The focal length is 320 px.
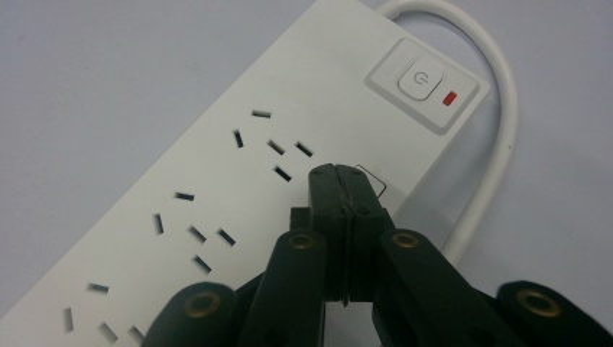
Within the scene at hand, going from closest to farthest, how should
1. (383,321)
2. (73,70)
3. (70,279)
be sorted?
(383,321) < (70,279) < (73,70)

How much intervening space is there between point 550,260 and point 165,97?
0.632ft

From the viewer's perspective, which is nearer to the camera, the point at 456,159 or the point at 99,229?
the point at 99,229

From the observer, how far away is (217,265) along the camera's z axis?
11.3 centimetres

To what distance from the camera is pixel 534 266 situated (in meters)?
0.13

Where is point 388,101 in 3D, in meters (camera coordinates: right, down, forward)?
(0.033, -0.029, 0.127)

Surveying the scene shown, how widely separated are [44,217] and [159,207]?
0.245 ft

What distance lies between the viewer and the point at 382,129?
0.12 metres

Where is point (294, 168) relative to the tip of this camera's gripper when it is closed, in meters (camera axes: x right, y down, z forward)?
(-0.013, -0.008, 0.009)

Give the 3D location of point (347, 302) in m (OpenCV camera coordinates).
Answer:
(0.011, 0.033, 0.079)

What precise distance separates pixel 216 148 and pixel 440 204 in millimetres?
99

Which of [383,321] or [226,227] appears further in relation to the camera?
[226,227]

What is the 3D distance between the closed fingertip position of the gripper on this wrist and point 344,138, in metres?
0.02

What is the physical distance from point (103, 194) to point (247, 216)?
0.273 ft

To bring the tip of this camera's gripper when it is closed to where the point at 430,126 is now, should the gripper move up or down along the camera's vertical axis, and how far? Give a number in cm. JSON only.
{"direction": "up", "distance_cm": 2.5}

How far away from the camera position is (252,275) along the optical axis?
11.1 centimetres

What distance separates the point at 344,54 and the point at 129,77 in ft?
0.39

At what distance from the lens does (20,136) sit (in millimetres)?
163

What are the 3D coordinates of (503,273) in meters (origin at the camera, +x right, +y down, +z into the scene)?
(0.081, 0.041, 0.128)

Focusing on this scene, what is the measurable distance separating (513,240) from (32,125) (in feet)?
0.79

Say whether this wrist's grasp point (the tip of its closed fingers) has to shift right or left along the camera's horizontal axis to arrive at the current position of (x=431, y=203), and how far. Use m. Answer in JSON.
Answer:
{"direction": "right", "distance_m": 0.047}

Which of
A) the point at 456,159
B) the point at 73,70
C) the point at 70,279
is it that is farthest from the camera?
the point at 73,70

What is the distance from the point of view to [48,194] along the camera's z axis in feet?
0.50

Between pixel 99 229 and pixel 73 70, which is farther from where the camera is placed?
pixel 73 70

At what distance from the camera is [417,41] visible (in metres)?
0.13

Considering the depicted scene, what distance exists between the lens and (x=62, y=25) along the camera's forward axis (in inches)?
7.23

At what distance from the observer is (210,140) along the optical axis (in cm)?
12.8
